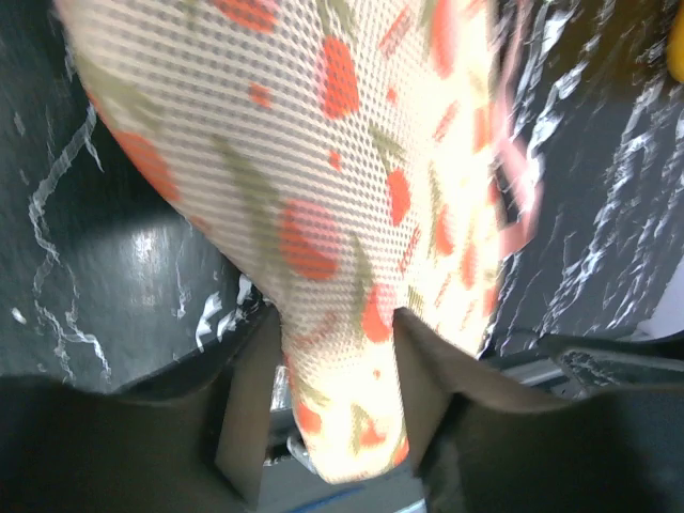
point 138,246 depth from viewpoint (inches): 7.1
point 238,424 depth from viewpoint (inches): 3.6
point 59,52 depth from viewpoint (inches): 5.5
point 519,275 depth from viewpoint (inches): 13.8
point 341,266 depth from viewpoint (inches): 5.6
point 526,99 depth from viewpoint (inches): 10.7
